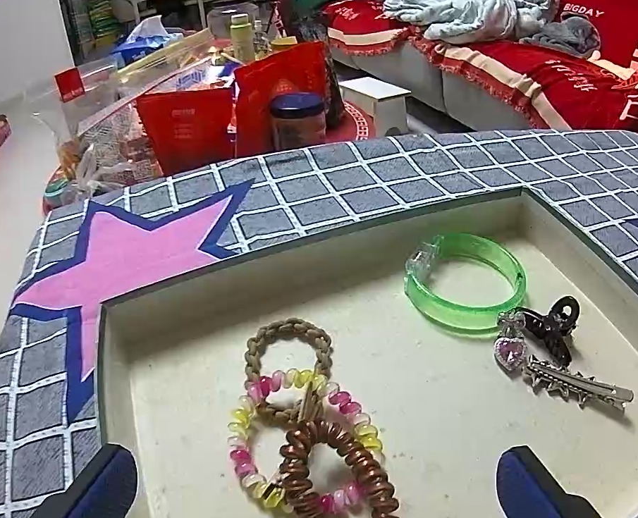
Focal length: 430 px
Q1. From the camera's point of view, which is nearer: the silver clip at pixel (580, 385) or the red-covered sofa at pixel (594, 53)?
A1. silver clip

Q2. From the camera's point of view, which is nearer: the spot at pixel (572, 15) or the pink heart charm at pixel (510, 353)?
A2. pink heart charm at pixel (510, 353)

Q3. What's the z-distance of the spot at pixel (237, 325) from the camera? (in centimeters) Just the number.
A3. 24.2

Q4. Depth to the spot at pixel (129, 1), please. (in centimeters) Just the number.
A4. 443.1

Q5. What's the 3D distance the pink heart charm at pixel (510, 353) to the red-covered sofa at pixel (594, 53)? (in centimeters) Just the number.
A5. 161.9

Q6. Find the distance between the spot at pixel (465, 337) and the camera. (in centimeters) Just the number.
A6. 22.5

